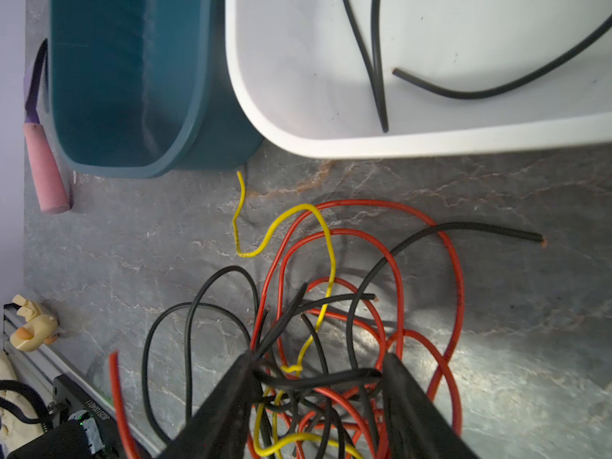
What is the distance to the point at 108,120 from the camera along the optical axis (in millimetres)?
213

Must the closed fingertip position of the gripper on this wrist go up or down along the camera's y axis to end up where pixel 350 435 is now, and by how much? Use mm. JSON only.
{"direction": "down", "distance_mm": 66}

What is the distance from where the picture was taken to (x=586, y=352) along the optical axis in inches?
4.16

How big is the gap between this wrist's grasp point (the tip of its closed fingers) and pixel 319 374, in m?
0.085

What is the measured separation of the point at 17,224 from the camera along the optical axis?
437 millimetres

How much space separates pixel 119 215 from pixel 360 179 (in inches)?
10.46

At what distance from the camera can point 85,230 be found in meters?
0.320

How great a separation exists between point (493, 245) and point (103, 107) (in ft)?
0.939

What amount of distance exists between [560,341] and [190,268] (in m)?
0.243

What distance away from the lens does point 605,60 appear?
0.305 ft

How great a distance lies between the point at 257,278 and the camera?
192 mm

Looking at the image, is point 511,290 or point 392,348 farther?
point 392,348

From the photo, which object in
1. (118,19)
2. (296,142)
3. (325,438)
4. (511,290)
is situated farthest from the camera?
(118,19)

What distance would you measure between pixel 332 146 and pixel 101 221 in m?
0.322

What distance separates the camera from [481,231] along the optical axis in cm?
12.1

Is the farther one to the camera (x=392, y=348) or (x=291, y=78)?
(x=392, y=348)

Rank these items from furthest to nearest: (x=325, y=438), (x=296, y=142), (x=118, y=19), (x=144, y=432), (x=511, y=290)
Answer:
(x=144, y=432) → (x=118, y=19) → (x=325, y=438) → (x=511, y=290) → (x=296, y=142)

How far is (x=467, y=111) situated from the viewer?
0.385 feet

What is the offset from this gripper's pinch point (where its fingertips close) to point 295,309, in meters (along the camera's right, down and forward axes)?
(-0.009, -0.004, 0.054)

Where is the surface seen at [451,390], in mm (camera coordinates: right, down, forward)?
(66, 68, 116)

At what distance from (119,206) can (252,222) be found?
0.599 feet

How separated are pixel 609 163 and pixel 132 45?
0.322m

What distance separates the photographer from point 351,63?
14.2 centimetres

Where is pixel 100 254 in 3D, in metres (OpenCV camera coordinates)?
(-0.234, 0.026, 0.305)

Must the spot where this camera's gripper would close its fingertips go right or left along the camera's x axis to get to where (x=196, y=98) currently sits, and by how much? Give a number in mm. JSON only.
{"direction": "left", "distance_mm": 52}

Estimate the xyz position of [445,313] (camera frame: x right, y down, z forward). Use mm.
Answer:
(72, 40, 131)
